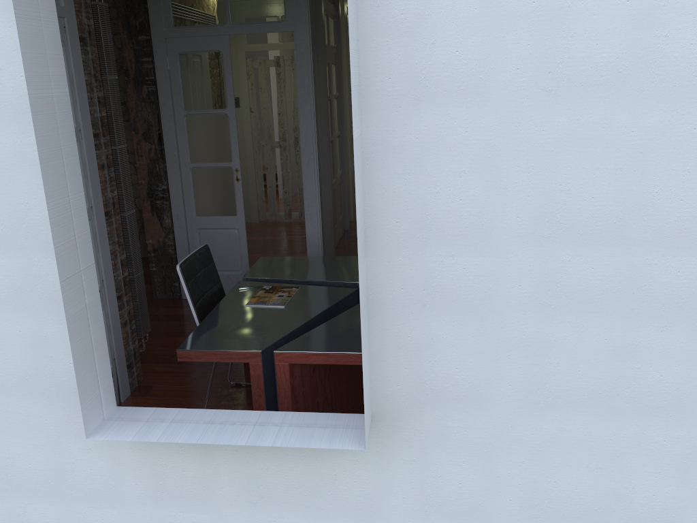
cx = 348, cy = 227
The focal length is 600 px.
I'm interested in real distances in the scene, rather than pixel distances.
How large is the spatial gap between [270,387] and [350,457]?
718 millimetres

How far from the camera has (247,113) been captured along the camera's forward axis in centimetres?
766

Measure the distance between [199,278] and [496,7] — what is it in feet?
7.26

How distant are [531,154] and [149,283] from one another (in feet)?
15.4

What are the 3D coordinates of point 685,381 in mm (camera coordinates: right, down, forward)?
(1079, 492, 1928)

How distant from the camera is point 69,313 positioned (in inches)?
76.3

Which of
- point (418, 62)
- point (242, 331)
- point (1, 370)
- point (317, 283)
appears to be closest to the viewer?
point (418, 62)

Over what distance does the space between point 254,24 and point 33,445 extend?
337cm

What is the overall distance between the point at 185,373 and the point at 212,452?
5.90 ft

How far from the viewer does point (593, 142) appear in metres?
1.78

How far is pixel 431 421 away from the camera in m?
2.08

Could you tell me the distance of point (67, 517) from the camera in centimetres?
239

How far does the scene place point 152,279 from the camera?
17.4 ft

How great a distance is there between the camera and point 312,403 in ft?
9.37

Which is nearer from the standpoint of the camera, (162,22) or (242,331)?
(242,331)

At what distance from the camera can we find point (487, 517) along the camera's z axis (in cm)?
214

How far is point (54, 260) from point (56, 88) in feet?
1.99

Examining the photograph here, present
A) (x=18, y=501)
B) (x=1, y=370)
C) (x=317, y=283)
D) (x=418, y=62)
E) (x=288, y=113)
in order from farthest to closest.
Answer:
(x=288, y=113) > (x=317, y=283) > (x=18, y=501) > (x=1, y=370) > (x=418, y=62)

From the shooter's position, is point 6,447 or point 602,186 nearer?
point 602,186

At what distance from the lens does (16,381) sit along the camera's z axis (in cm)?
226

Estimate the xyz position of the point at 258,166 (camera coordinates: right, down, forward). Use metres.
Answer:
(-1.17, -0.80, 7.86)

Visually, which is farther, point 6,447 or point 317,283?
point 317,283

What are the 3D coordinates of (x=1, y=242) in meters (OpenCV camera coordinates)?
(-1.22, 0.05, 2.12)
